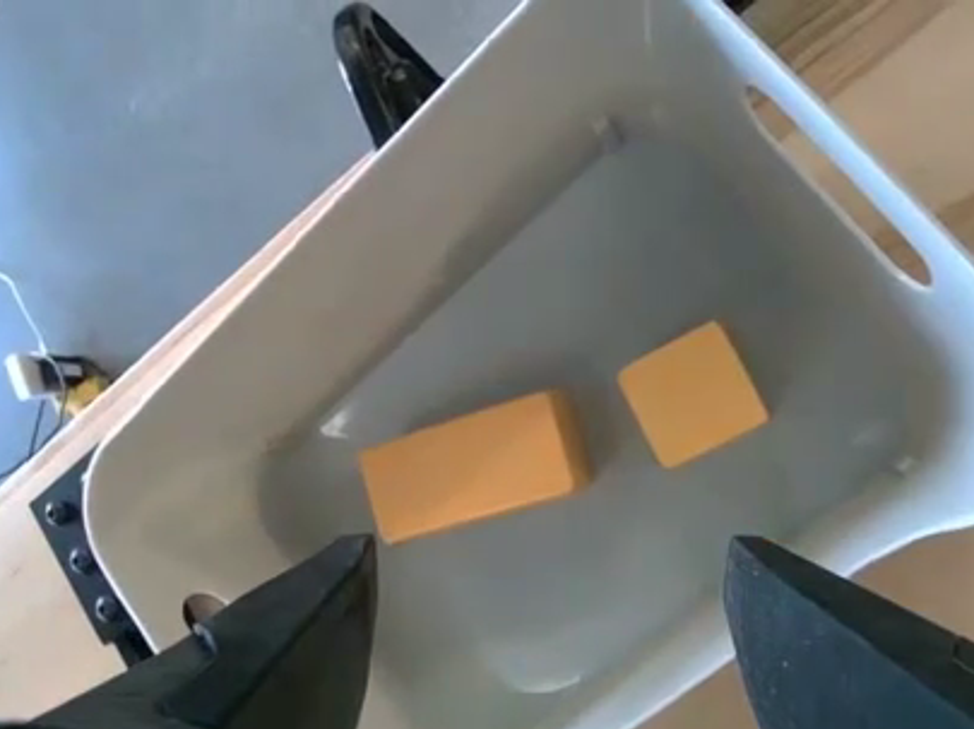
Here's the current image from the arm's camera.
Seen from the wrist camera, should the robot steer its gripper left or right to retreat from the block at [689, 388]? left
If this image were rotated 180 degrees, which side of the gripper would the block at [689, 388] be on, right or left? left
